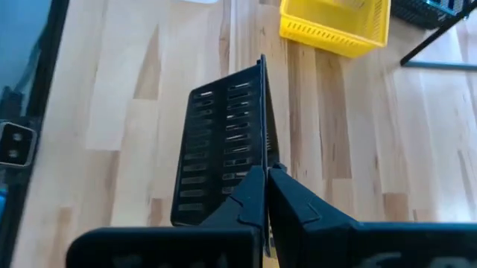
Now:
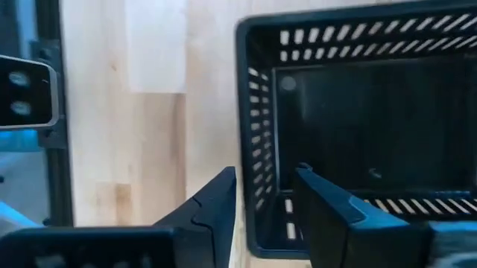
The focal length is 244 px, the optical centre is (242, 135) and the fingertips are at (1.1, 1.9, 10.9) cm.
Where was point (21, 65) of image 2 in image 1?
[19, 129]
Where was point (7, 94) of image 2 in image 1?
[8, 145]
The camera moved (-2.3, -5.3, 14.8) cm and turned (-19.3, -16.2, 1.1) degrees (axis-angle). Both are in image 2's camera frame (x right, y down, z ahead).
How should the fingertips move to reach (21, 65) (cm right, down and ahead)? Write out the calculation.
Same point in image 1: (19, 129)
Lens distortion: small
With the camera's turn undone = (19, 129) rotated by (19.3, 16.2, -1.1) degrees = (113, 55)
Parallax in x = 113 − 21 = 92 px
Pixels from centre = 113 − 242 = -129 px
Depth = (focal length × move right − pixels from centre × move ahead) / parallax = (244 × (-2.3) − (-129) × 14.8) / 92 = (-561.2 − (-1909.2)) / 92 = 1348 / 92 = 14.7 cm
Right of the camera ≈ -13.6 cm
Down from the camera ≈ -4.3 cm
From the fingertips = (right, down, depth) − fingertips = (-13.6, -4.3, 14.7) − (1.1, 1.9, 10.9) = (-14.7, -6.2, 3.8) cm
Would the fingertips close on that exact spot? no
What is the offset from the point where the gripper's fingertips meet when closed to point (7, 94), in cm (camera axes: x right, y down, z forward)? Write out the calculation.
Same point in image 1: (8, 145)
Lens distortion: small
With the camera's turn undone = (8, 145) rotated by (19.3, 16.2, -1.1) degrees = (108, 70)
Parallax in x = 108 − 7 = 101 px
Pixels from centre = 108 − 242 = -134 px
Depth = (focal length × move right − pixels from centre × move ahead) / parallax = (244 × (-2.3) − (-134) × 14.8) / 101 = (-561.2 − (-1983.2)) / 101 = 1422 / 101 = 14.1 cm
Right of the camera ≈ -13.8 cm
Down from the camera ≈ -2.4 cm
From the fingertips = (right, down, depth) − fingertips = (-13.8, -2.4, 14.1) − (1.1, 1.9, 10.9) = (-14.9, -4.3, 3.2) cm
Would the fingertips close on that exact spot? no
